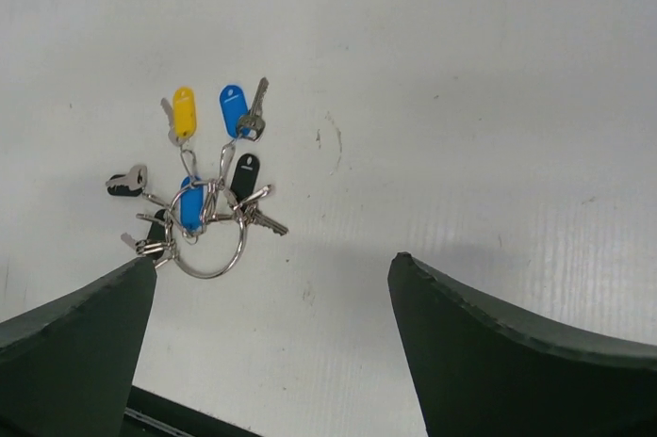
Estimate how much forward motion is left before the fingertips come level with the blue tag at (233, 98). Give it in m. It's 0.213 meters.
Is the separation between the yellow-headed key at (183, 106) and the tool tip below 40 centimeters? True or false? true
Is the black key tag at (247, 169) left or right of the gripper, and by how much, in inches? 0.8 inches to the left, roughly.
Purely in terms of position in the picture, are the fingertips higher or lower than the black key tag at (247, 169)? The fingertips are lower in the picture.
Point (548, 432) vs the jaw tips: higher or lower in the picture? In the picture, point (548, 432) appears lower than the jaw tips.
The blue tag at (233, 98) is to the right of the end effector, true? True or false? false
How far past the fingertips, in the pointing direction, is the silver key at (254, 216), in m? 0.126 meters in the pointing direction.
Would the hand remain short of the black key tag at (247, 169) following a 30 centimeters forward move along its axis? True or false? false
